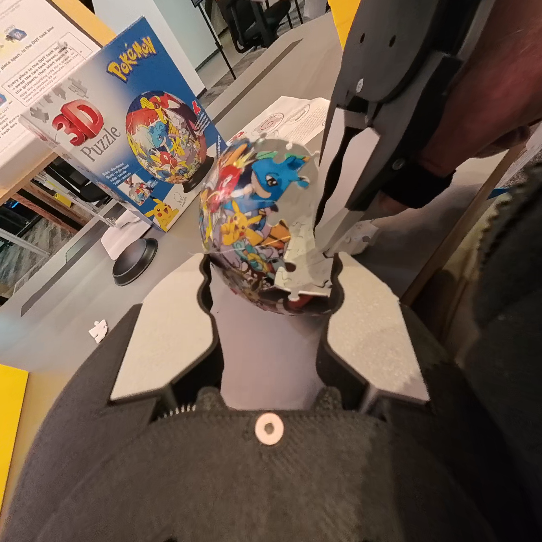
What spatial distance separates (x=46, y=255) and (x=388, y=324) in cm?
461.3

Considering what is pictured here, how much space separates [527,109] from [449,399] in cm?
12.8

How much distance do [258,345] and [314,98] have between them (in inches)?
16.15

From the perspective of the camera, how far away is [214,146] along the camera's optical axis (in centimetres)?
39.3

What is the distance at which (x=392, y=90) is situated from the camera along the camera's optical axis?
0.323 feet

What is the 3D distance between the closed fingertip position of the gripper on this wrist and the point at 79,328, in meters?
0.359

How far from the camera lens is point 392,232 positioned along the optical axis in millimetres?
184

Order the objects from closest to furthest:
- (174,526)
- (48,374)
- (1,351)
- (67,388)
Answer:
(174,526), (67,388), (48,374), (1,351)

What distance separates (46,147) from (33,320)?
12.90 inches

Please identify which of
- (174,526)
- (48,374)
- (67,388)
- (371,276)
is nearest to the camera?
(174,526)

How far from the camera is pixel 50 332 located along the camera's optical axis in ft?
1.236

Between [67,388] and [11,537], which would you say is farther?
[67,388]

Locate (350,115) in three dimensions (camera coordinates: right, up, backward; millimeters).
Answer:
(50, 97, -141)

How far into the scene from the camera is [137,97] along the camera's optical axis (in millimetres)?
298

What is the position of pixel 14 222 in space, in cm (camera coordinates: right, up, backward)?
(-516.0, 98.0, -457.6)

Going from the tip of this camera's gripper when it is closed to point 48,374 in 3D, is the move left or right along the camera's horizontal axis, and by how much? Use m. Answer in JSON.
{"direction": "left", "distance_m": 0.304}

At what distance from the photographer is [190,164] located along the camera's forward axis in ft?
1.218

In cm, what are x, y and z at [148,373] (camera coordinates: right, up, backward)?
(-3.4, -2.9, -6.4)

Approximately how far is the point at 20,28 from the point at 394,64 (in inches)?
21.34

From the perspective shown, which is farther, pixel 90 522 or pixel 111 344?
pixel 111 344

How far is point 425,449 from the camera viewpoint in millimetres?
49

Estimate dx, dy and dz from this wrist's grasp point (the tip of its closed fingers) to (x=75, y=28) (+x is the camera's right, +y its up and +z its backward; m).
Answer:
(-0.293, 0.352, -0.197)

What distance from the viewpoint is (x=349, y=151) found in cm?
13.5

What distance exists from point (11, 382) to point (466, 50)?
0.533 metres

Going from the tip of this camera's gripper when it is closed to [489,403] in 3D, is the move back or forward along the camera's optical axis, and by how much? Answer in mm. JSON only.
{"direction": "back", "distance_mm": 88}

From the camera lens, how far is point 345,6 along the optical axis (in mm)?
334

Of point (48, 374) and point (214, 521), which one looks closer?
point (214, 521)
